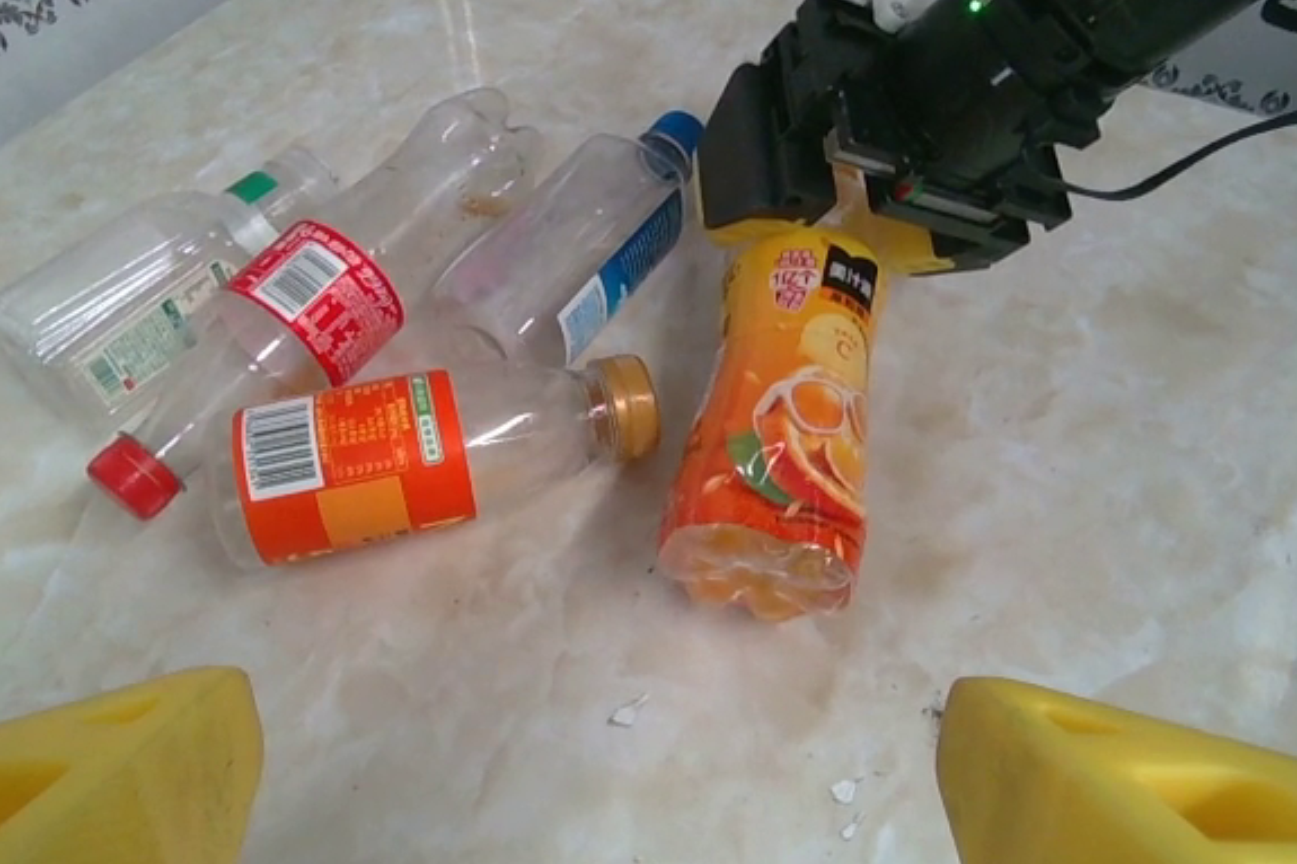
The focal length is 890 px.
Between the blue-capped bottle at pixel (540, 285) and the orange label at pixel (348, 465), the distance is 11 cm.
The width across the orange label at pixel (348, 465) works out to 5 cm.
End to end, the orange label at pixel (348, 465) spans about 8 cm.
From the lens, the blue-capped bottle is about 36 cm away.
